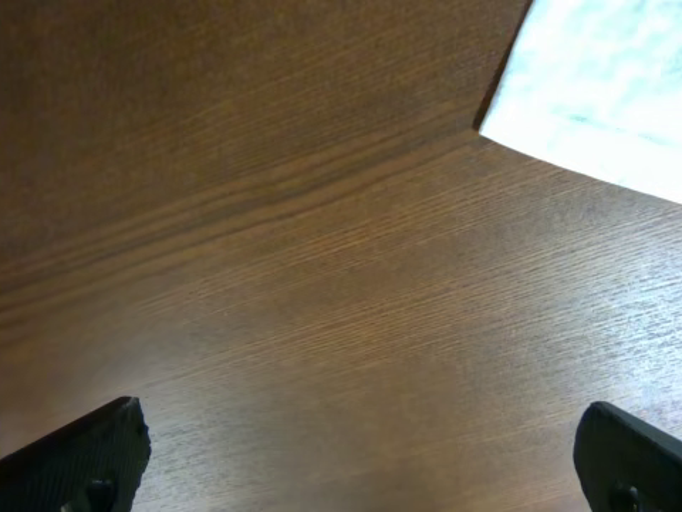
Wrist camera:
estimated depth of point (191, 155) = 26cm
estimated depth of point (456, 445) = 30cm
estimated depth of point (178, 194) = 27cm
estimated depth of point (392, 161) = 25cm
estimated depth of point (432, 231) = 26cm
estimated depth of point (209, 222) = 27cm
